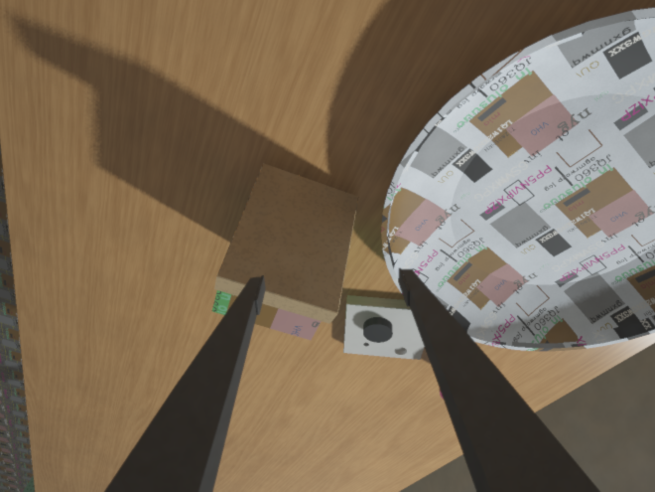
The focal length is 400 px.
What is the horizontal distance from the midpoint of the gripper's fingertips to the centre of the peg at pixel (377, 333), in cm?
17.9

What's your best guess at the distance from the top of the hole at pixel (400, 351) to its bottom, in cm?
0.4

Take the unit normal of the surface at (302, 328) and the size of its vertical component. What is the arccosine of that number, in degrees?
0

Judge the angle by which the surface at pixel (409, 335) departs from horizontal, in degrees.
0

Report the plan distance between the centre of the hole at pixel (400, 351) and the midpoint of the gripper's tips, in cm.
21.6

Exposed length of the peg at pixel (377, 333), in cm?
0.8

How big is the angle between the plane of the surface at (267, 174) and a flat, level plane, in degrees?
76

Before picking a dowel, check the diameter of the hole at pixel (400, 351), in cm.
1.2

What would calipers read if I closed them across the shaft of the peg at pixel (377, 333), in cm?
2.6

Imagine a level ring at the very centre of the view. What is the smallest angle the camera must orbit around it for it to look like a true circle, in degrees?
42

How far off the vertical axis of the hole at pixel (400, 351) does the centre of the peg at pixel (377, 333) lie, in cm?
4.1

